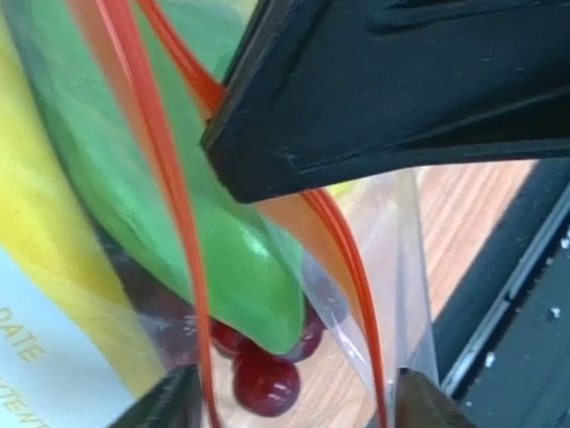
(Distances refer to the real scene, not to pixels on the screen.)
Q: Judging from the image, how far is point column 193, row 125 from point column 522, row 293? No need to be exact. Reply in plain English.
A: Point column 193, row 125 and point column 522, row 293 are 29 cm apart.
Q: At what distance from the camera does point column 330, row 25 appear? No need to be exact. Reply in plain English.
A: From the viewpoint of this photo, point column 330, row 25 is 10 cm away.
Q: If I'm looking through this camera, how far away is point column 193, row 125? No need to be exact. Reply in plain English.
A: Point column 193, row 125 has a depth from the camera of 15 cm.
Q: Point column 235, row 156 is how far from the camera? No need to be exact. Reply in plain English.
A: The camera sees point column 235, row 156 at a depth of 12 cm.
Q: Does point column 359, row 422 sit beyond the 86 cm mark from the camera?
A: no
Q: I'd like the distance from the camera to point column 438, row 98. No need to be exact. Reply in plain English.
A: The distance from the camera to point column 438, row 98 is 11 cm.
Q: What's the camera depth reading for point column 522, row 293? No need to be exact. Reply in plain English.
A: The distance from the camera to point column 522, row 293 is 40 cm.
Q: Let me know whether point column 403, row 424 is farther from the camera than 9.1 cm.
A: yes
